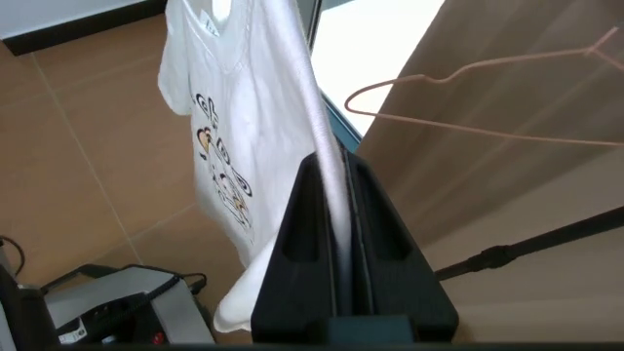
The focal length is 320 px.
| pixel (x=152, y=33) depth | 159.7 centimetres |
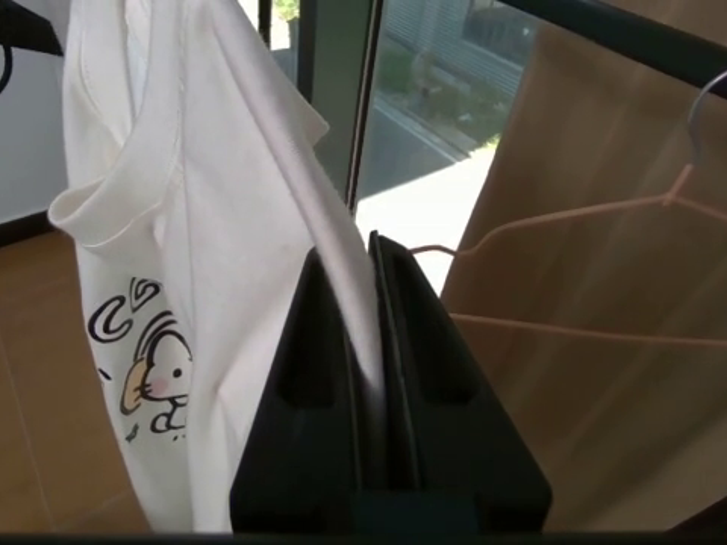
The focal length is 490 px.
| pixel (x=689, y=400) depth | 59.6 centimetres |
